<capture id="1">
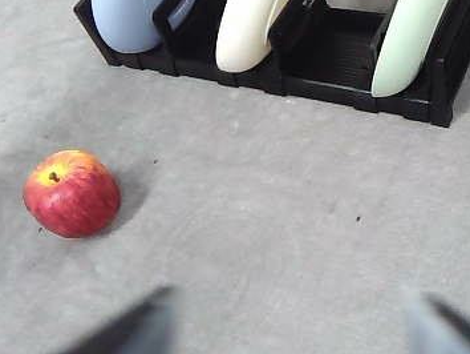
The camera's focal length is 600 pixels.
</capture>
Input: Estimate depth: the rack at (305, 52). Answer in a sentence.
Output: Looking through the camera, the rack at (305, 52) is about 606 mm away.
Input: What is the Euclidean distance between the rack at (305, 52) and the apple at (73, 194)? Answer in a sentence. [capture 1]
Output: The 3D distance between the rack at (305, 52) and the apple at (73, 194) comes to 265 mm.
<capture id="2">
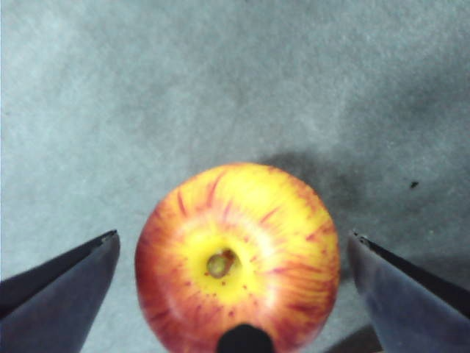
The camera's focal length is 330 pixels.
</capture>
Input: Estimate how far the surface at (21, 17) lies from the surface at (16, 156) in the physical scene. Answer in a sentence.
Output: The distance of the surface at (16, 156) from the surface at (21, 17) is about 78 mm.
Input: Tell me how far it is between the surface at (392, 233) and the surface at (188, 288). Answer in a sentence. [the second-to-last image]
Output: The surface at (392, 233) and the surface at (188, 288) are 171 mm apart.
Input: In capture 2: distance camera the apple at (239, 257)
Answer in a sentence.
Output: The distance between the lens and the apple at (239, 257) is 100 mm.
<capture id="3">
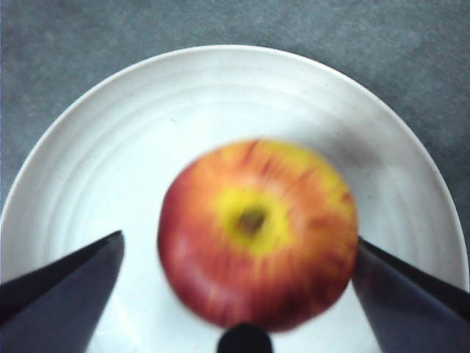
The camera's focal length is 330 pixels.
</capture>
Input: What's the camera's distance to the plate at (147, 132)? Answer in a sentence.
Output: The plate at (147, 132) is at a depth of 170 mm.
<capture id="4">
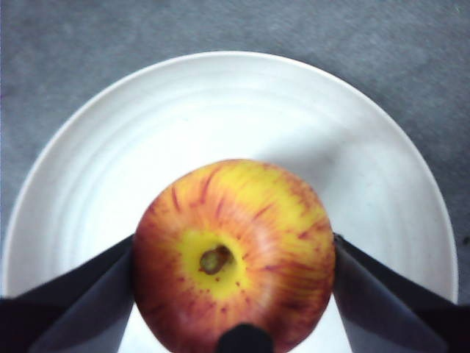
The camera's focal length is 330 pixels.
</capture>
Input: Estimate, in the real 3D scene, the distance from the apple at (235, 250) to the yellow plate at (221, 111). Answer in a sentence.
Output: In the real scene, the apple at (235, 250) and the yellow plate at (221, 111) are separated by 101 mm, point to point.
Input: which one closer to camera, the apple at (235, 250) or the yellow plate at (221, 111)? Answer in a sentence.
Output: Comparing how far the apple at (235, 250) and the yellow plate at (221, 111) are from the camera, the nearer is the apple.
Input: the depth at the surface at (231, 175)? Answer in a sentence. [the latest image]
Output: Along the camera's viewing axis, the surface at (231, 175) is 101 mm out.
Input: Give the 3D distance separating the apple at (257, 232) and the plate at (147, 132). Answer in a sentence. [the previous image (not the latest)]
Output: The apple at (257, 232) and the plate at (147, 132) sit about 97 mm from each other.
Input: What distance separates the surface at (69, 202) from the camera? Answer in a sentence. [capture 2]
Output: Along the camera's viewing axis, the surface at (69, 202) is 179 mm out.
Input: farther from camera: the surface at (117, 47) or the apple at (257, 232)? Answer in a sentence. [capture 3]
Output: Comparing the surface at (117, 47) with the apple at (257, 232), the object at greater depth is the surface at (117, 47).
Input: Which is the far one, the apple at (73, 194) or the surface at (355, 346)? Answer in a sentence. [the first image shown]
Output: As for the apple at (73, 194) and the surface at (355, 346), the farther away is the apple at (73, 194).
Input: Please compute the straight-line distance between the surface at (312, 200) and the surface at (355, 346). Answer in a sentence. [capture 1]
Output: The distance separating the surface at (312, 200) and the surface at (355, 346) is roughly 133 mm.
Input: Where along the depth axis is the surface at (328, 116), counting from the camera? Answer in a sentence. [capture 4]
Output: The surface at (328, 116) appears at a camera distance of 168 mm.
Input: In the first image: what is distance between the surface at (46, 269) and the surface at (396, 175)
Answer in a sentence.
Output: The distance from the surface at (46, 269) to the surface at (396, 175) is 317 mm.
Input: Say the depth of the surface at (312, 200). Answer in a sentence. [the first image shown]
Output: In camera coordinates, the surface at (312, 200) has a depth of 502 mm.
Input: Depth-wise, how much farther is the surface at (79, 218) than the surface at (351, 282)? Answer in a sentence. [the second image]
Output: Subtracting the depth of the surface at (351, 282) from that of the surface at (79, 218) gives 26 mm.
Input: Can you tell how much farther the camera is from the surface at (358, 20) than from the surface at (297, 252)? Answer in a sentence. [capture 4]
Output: With the surface at (297, 252) set to zero depth, the surface at (358, 20) sits at 93 mm.
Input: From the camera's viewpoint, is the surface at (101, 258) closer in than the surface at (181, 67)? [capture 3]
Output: Yes
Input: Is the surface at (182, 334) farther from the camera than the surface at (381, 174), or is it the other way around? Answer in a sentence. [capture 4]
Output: Depth comparison of the surface at (182, 334) and the surface at (381, 174): the farther is the surface at (381, 174).
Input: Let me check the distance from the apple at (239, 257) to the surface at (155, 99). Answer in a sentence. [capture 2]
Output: The actual distance between the apple at (239, 257) and the surface at (155, 99) is close to 104 mm.
